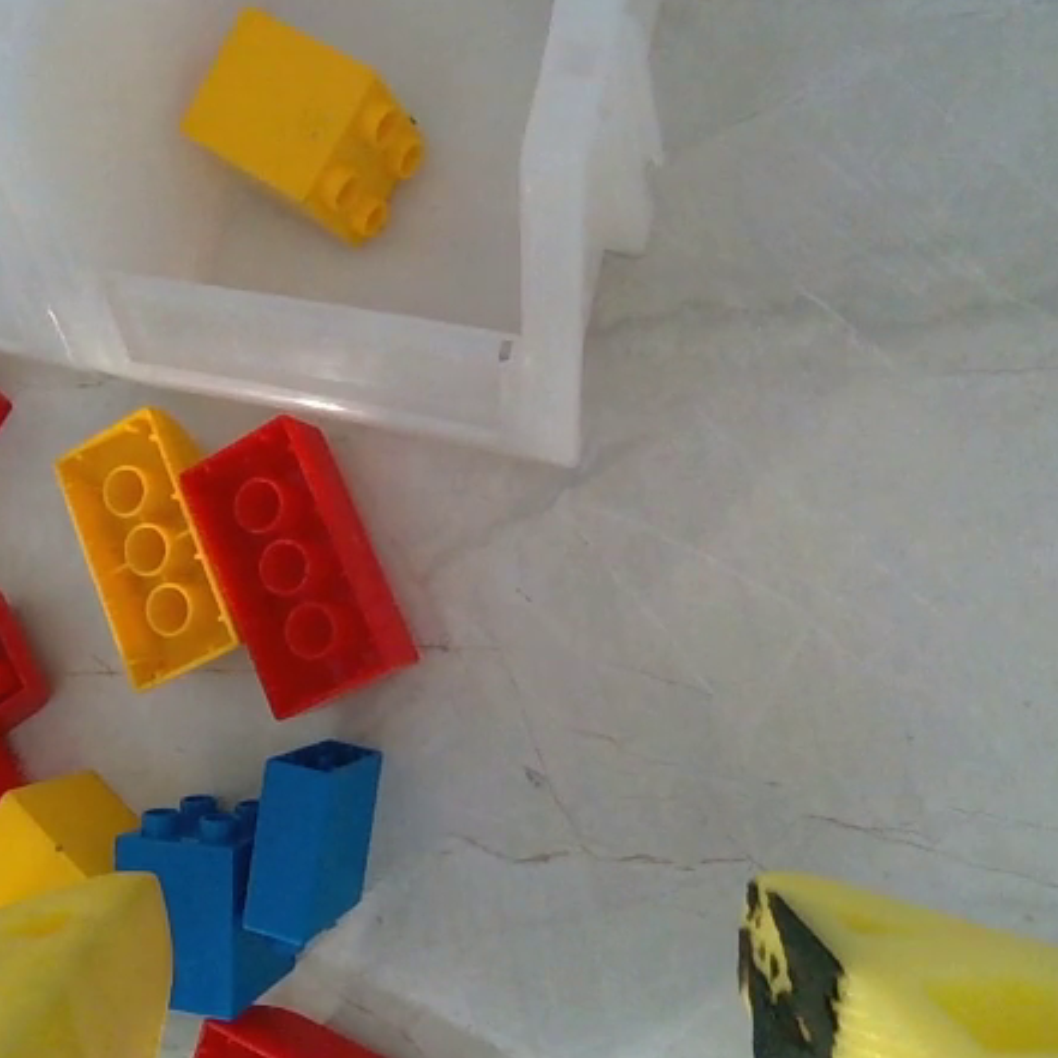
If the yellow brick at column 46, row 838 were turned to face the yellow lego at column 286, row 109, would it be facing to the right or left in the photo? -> Right.
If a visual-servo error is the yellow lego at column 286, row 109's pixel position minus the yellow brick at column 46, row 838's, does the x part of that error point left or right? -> Right.
